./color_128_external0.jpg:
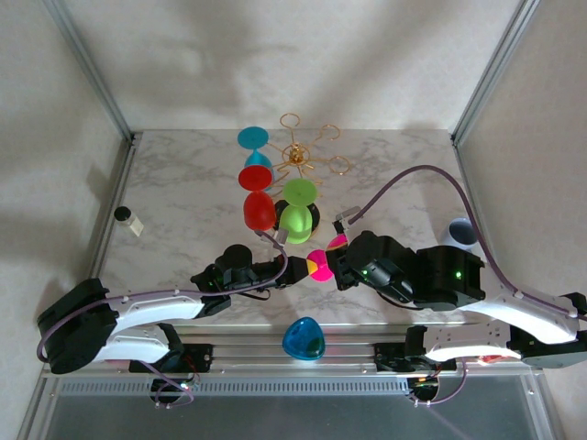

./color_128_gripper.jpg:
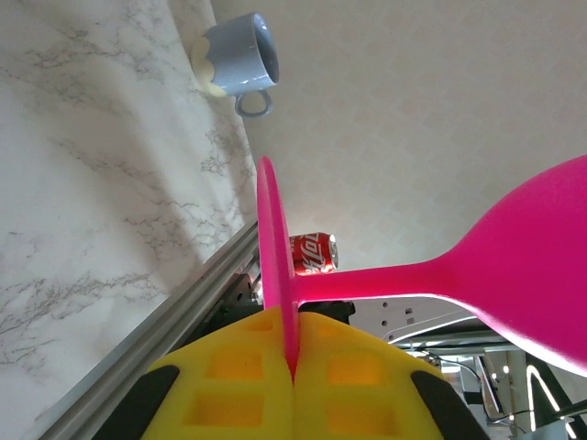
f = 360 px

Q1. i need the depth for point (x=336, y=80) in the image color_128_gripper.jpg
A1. about 0.596 m

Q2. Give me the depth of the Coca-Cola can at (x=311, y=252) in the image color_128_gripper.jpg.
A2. about 0.532 m

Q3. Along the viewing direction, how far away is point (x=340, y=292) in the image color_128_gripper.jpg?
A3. about 0.119 m

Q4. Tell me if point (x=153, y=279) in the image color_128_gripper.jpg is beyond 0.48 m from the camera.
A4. nope

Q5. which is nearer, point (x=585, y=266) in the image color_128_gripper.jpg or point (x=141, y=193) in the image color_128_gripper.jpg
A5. point (x=585, y=266) in the image color_128_gripper.jpg

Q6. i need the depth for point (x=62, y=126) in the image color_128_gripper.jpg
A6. about 0.259 m

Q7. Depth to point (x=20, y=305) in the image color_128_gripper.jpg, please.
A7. about 0.211 m

